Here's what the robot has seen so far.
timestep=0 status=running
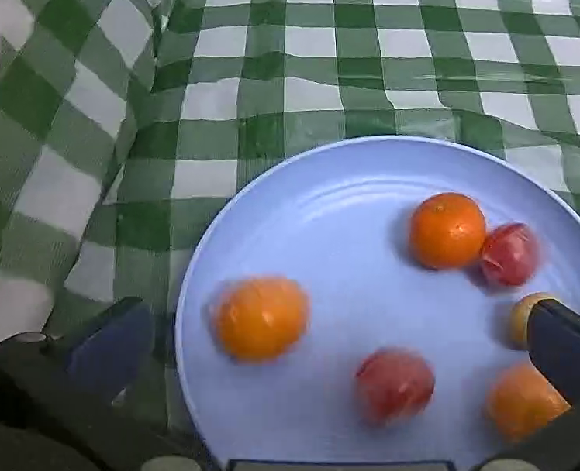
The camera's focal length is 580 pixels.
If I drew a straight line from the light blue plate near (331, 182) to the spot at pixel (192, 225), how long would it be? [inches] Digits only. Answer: 2.8
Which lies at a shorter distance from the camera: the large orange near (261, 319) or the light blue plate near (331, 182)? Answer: large orange
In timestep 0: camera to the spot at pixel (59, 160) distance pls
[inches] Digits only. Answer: 8.5
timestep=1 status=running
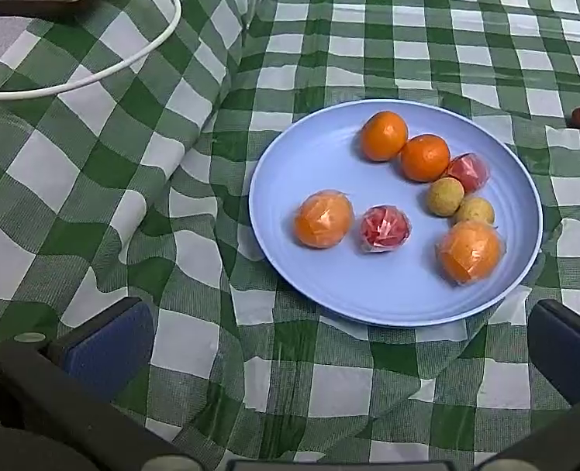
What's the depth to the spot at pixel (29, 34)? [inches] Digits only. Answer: 11.4
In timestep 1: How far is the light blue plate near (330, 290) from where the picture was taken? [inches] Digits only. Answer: 14.1
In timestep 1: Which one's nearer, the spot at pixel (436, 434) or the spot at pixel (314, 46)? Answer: spot at pixel (436, 434)
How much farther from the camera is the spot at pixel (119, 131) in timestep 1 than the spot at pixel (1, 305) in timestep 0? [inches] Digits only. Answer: 5.7
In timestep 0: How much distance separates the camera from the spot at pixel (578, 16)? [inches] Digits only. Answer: 14.8
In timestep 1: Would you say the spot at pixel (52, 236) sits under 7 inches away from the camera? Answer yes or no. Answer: No
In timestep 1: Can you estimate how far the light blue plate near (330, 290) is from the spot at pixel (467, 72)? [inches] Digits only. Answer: 10.4
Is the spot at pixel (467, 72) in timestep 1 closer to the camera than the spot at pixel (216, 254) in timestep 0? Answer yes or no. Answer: No
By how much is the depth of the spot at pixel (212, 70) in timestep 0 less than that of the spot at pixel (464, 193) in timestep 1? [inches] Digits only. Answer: 2.2
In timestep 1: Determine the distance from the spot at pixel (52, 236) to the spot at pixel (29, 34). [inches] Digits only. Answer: 4.8
